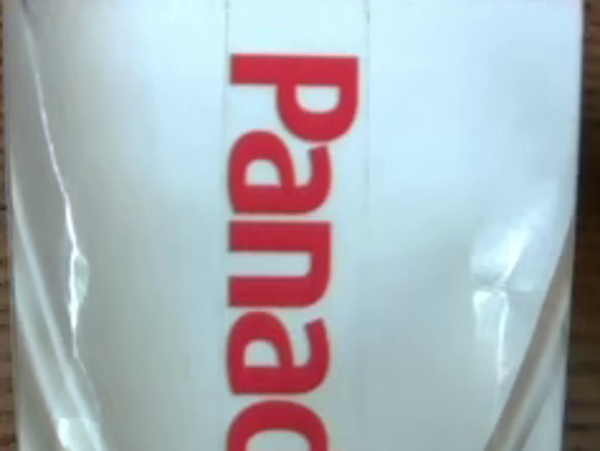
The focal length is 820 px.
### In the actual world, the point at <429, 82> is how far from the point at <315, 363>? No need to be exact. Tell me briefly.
Estimated: 25 mm.

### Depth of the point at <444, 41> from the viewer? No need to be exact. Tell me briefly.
Estimated at 69 mm.

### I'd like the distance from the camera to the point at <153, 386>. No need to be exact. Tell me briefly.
About 68 mm from the camera.

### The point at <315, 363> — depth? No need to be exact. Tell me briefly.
69 mm from the camera.

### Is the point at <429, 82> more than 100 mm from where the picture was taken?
no

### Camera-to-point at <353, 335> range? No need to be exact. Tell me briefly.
69 mm.

